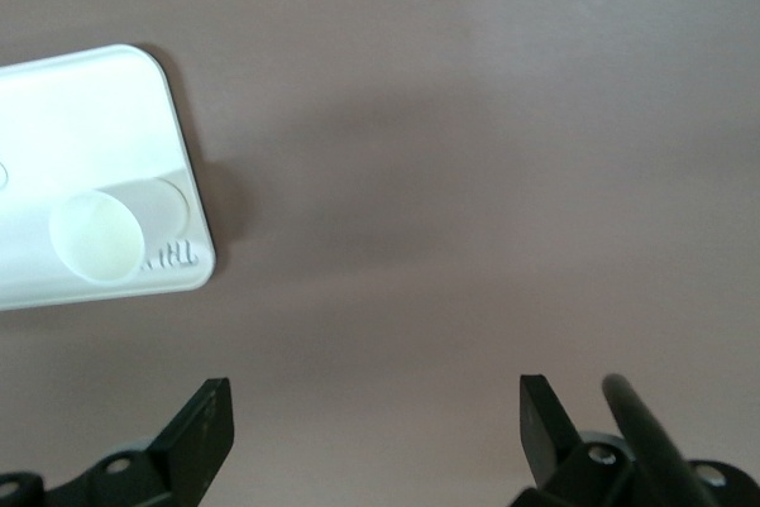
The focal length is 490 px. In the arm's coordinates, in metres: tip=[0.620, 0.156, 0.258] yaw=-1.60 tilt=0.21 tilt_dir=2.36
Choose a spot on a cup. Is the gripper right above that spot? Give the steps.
Cup: at (108, 229)
Spot straight below the gripper: (436, 194)
Offset right in the picture: about -0.258 m
Offset up in the picture: about -0.019 m
Picture right, in the arm's axes = (cos(yaw), sin(yaw)) = (cos(-1.60), sin(-1.60)) = (-0.029, -1.000)
Picture up, in the arm's axes = (-sin(yaw), cos(yaw)) = (1.000, -0.029)
Move = offset right * picture right + offset up * picture up = -0.258 * (-0.029, -1.000) + (-0.019) * (1.000, -0.029) = (-0.012, 0.259) m
Goal = tip + move = (0.620, 0.156) + (-0.012, 0.259) = (0.608, 0.415) m
Distance to move = sqrt((-0.012)^2 + 0.259^2) = 0.259 m
Lined up (within 0.02 m)? 0.259 >= 0.02, so no
